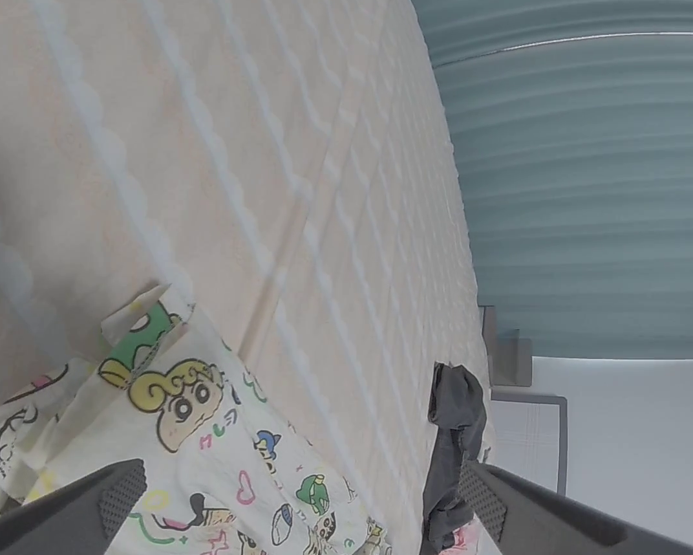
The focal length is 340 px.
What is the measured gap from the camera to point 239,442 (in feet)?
0.541

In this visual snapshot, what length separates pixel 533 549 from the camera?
5.8cm

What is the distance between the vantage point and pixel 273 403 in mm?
253

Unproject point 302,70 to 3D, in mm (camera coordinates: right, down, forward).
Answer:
(-41, -220, 323)

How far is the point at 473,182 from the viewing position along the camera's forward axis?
4.704 feet

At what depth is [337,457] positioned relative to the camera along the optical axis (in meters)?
0.338

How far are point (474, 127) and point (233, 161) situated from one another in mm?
1324

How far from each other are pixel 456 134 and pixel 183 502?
1495 mm

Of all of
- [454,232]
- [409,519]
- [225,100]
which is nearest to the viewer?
[225,100]

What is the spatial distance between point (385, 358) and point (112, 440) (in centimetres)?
40.1

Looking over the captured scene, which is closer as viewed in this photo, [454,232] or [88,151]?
[88,151]

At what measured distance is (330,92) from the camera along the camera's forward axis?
1.208 feet

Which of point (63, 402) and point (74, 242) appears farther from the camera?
point (74, 242)

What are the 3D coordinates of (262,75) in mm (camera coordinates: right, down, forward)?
(-69, -181, 267)

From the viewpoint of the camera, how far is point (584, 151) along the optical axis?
1169 mm

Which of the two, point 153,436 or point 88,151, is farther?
point 88,151

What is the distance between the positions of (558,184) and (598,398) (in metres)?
1.173

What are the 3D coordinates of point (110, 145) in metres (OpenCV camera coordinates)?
(-0.125, -0.075, 0.149)

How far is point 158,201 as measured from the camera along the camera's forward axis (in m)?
0.175

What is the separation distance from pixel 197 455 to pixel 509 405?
6.451 ft

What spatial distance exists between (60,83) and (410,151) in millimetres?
615

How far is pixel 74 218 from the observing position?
130 millimetres

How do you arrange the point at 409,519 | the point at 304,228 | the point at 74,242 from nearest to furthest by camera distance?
the point at 74,242 → the point at 304,228 → the point at 409,519
